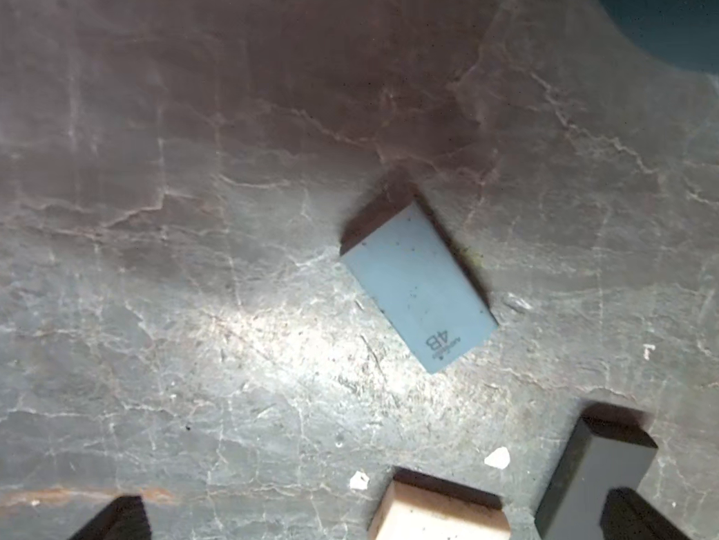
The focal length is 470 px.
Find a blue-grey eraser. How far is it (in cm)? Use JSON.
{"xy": [418, 283], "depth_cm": 12.7}
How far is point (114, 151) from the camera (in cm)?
12.0
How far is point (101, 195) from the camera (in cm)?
12.3
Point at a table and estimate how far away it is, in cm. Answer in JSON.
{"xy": [4, 200], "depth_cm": 12.2}
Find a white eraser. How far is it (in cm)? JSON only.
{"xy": [436, 532], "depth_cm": 15.6}
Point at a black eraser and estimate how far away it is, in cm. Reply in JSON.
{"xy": [588, 487], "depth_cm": 15.5}
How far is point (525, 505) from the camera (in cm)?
16.9
